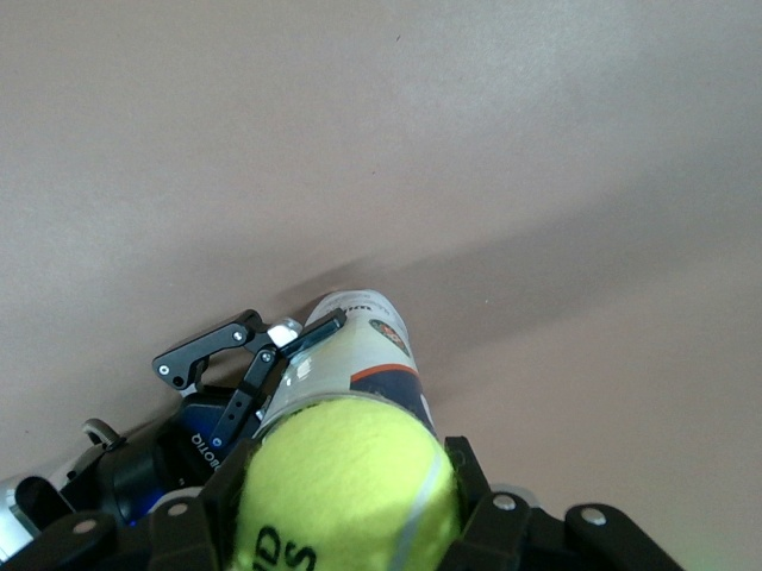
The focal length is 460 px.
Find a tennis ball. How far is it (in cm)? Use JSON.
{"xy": [350, 487], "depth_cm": 10.9}
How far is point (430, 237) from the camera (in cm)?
35.2
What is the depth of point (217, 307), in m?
0.358
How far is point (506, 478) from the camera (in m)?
0.411
